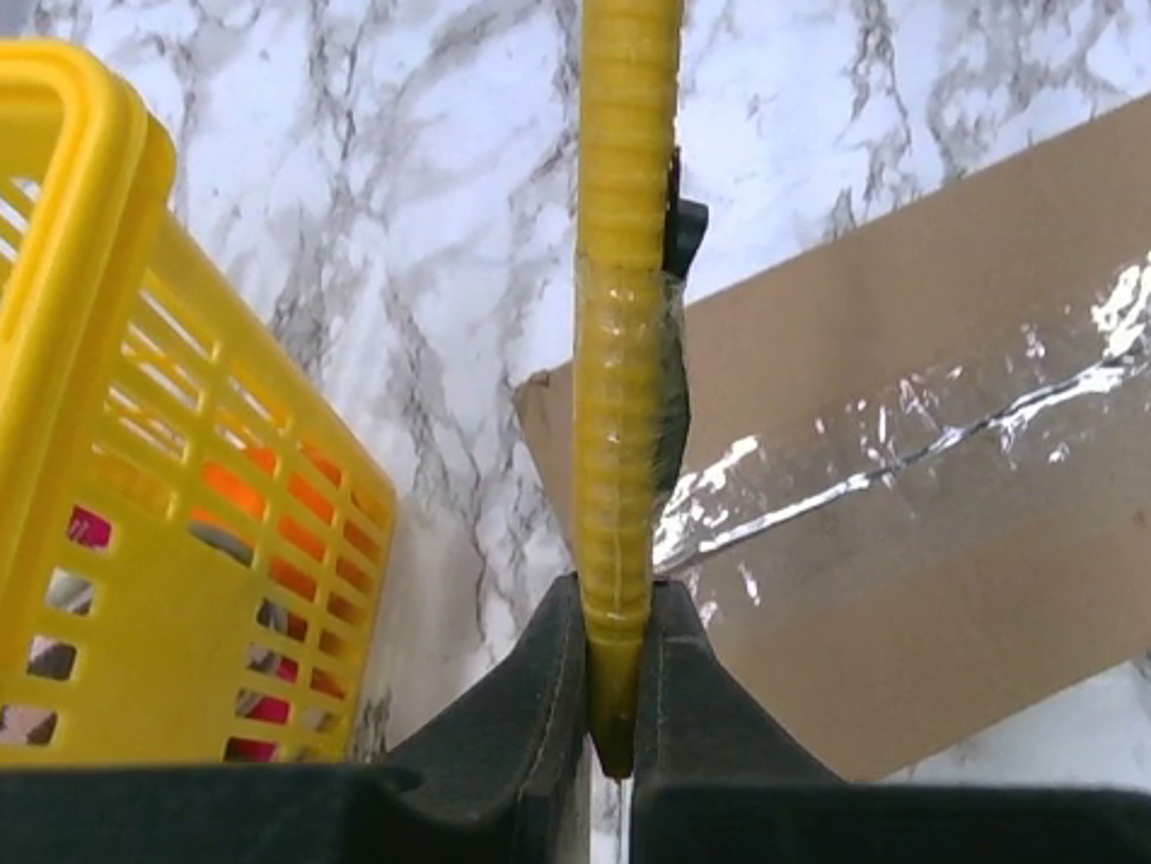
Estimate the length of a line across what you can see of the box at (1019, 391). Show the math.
Actual size ≈ 15.9 cm
Opposite edges: (927, 199), (1143, 648)
Size in the image = sqrt((1143 - 927)^2 + (648 - 199)^2) = 498 px
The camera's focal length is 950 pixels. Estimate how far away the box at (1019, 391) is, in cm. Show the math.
Distance from the camera = focal length * actual size / size in the image = 950 * 15.9 / 498 = 30.3 cm
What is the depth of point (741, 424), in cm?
30.6
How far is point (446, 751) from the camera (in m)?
0.081
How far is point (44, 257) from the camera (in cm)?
19.4
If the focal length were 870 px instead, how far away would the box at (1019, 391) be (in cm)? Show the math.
Distance from the camera = focal length * actual size / size in the image = 870 * 15.9 / 498 = 27.8 cm
